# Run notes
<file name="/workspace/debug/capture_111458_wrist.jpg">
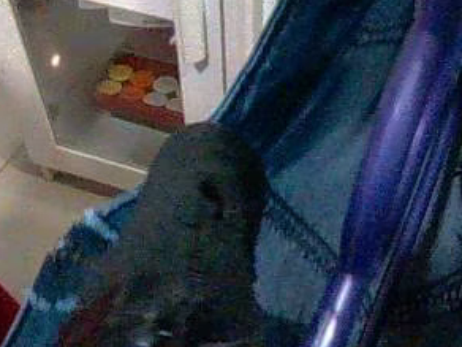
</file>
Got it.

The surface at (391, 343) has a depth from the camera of 11.5 centimeters.
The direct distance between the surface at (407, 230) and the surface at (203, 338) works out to 4.9 centimeters.
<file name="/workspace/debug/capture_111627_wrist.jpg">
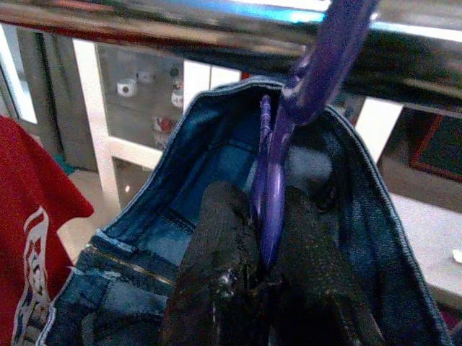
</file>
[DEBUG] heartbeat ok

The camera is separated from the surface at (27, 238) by 31.0 centimeters.
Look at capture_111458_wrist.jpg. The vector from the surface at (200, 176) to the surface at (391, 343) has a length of 5.6 centimeters.
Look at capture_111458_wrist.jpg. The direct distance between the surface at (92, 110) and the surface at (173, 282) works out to 104.3 centimeters.
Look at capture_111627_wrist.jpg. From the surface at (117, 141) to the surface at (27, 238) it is 53.6 centimeters.
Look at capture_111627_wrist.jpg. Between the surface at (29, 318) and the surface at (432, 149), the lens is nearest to the surface at (29, 318).
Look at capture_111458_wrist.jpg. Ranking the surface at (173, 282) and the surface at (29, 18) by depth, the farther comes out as the surface at (29, 18).
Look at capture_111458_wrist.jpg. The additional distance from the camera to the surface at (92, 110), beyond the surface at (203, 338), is 101.4 centimeters.
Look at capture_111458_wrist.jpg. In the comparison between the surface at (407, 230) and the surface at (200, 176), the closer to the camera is the surface at (200, 176).
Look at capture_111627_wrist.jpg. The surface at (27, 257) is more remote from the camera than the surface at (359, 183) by 20.6 centimeters.
